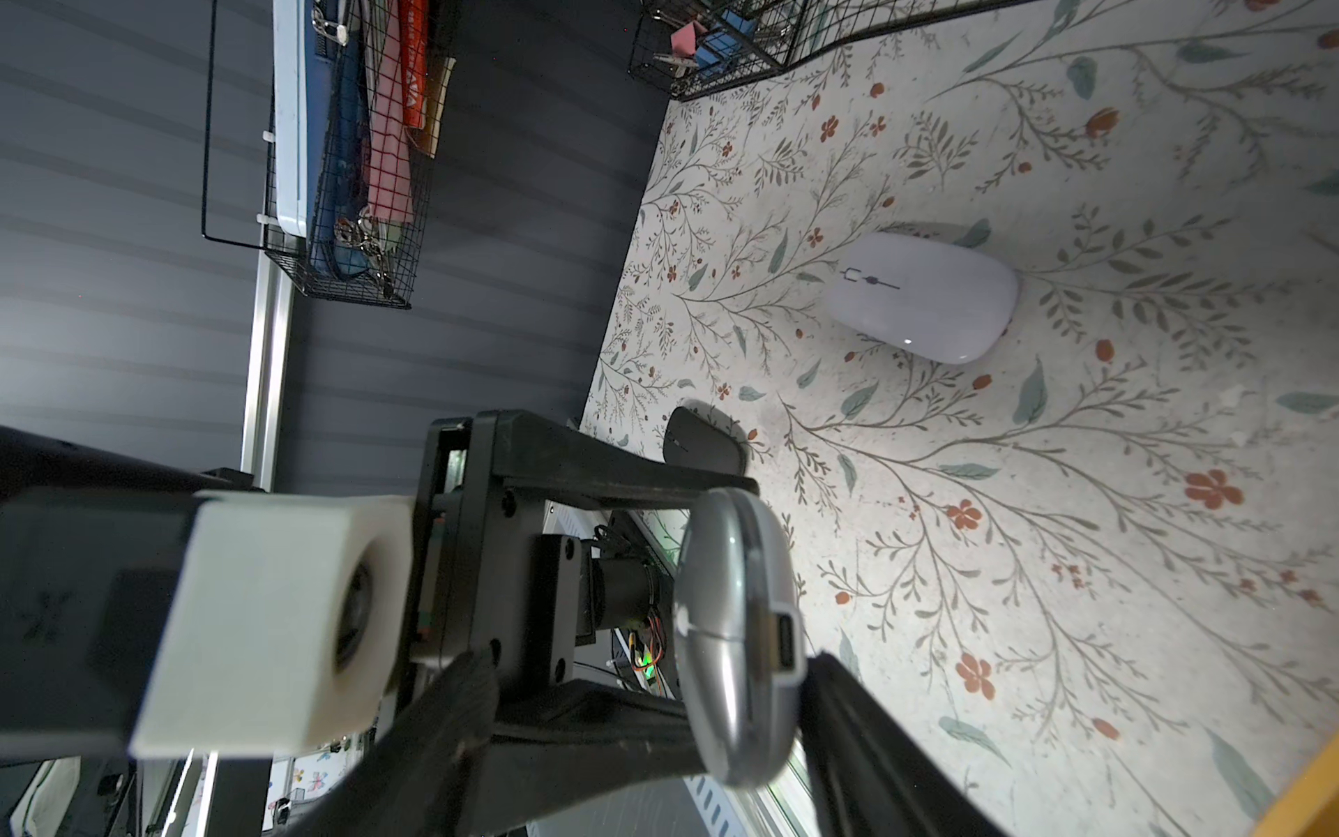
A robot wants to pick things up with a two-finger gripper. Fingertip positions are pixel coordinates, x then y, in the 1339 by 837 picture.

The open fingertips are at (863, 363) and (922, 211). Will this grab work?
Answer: Yes

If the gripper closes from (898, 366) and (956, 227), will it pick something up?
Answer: Yes

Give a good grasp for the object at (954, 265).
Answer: [[884, 361], [949, 226]]

